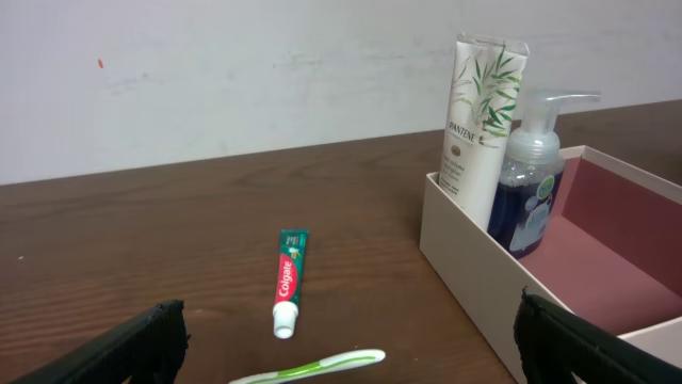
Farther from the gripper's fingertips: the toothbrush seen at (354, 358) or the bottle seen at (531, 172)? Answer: bottle
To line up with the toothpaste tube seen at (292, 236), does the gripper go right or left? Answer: left
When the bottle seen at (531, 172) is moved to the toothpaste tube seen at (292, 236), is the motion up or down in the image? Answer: down
